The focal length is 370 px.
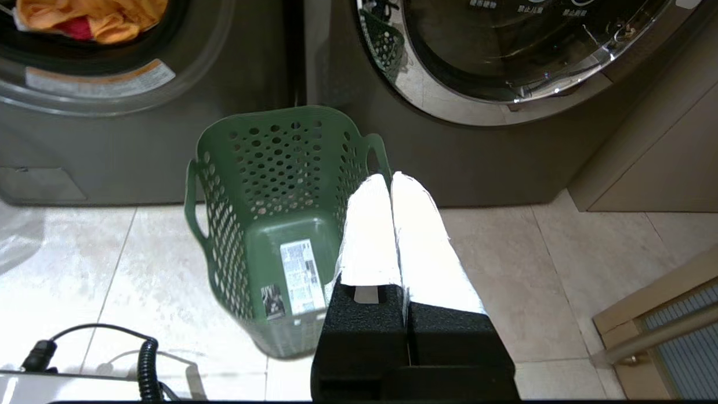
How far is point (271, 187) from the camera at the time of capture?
814 mm

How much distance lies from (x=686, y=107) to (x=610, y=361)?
0.516 meters

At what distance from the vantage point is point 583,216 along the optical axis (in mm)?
997

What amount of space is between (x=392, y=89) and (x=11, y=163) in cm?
76.8

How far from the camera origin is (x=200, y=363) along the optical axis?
0.705 meters

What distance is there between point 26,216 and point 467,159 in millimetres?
1007

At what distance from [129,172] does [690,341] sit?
1.100 metres

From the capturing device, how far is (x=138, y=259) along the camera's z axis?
815 millimetres

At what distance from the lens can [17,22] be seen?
62.2 centimetres

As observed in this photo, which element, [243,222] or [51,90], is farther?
[243,222]

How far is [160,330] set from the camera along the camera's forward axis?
2.408 feet

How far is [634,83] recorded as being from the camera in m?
0.682

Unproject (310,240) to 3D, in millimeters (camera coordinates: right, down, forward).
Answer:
(-117, 88, 881)

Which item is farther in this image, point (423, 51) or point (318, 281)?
point (318, 281)

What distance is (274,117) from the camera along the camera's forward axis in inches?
26.73

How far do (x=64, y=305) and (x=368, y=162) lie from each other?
67.6 centimetres

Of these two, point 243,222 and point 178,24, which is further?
point 243,222

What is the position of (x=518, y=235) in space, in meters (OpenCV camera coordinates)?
(0.399, 0.084, 0.942)

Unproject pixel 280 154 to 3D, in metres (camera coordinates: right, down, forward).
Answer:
(-0.160, -0.095, 0.748)

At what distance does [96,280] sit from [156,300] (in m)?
0.142

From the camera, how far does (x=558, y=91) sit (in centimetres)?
66.3
